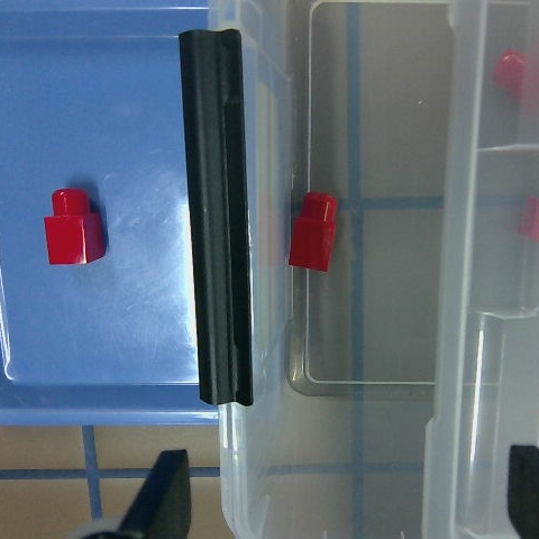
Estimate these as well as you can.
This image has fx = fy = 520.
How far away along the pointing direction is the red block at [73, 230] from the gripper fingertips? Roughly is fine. About 24 cm
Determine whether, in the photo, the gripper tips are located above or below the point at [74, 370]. Below
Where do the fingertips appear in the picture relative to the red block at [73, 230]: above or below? Below
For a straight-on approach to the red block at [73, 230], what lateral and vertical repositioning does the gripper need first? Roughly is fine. 19 cm left, 6 cm up
